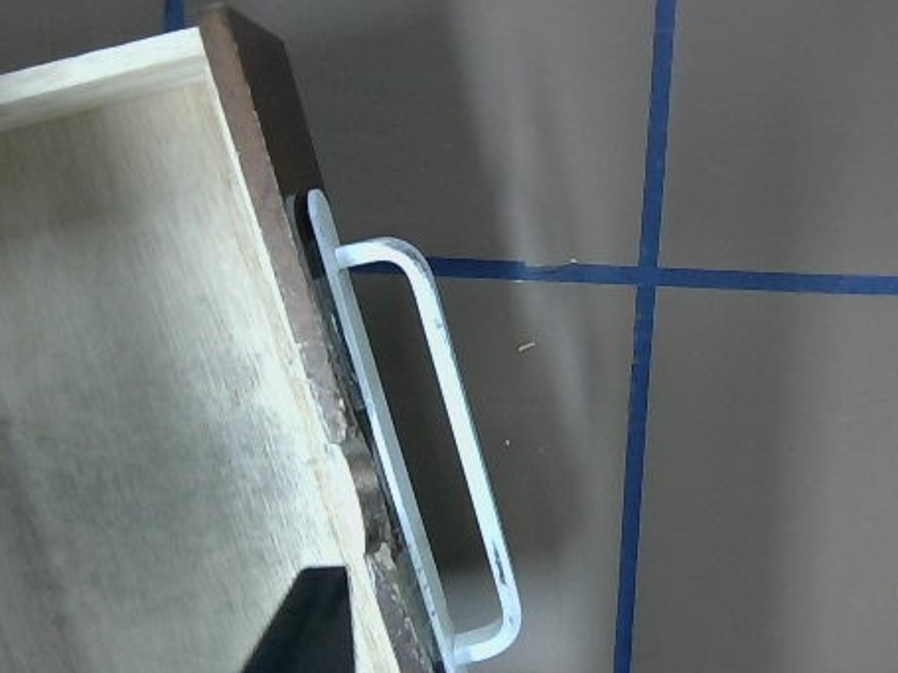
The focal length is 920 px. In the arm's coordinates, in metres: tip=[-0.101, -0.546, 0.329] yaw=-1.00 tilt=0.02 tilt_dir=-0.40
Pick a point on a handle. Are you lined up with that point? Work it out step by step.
Handle: pixel (492, 638)
Spot straight below the gripper: (587, 312)
Gap right in the image ≈ -0.041 m
Gap up in the image ≈ -0.106 m
Image right, in the arm's axes = (cos(yaw), sin(yaw)) = (cos(-1.00), sin(-1.00)) = (0.540, -0.841)
Image up, in the arm's axes = (-sin(yaw), cos(yaw)) = (0.841, 0.540)
Move = gap right × image right + gap up × image up = -0.041 × (0.540, -0.841) + (-0.106) × (0.841, 0.540) = (-0.111, -0.023) m
Target = tip + move = (-0.101, -0.546) + (-0.111, -0.023) = (-0.212, -0.569) m
Length of the move = √((-0.111)² + (-0.023)²) = 0.113 m
Lined up (within 0.02 m)? 0.113 ≥ 0.02, so no
